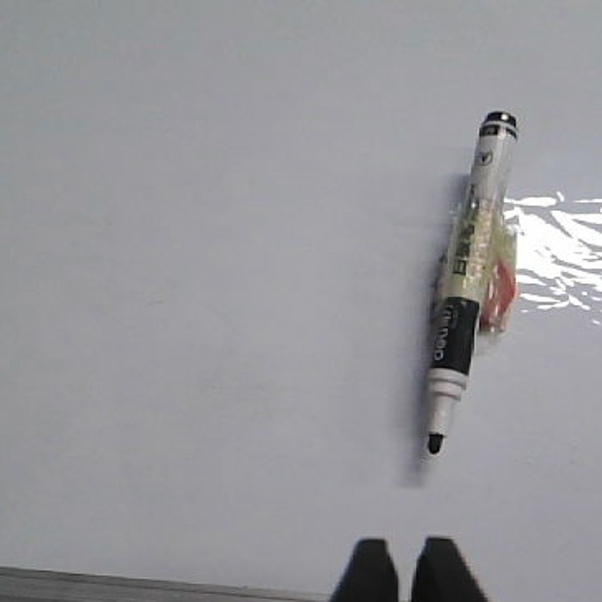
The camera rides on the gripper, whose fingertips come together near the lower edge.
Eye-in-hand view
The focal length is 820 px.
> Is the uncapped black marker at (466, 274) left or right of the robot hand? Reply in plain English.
I'd say right.
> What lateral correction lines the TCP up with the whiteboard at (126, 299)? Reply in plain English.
About 10.6 cm to the left.
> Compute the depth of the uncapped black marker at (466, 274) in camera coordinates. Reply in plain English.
Its depth is about 30.1 cm.
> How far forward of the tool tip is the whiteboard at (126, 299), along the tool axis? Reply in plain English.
20.9 cm or so.
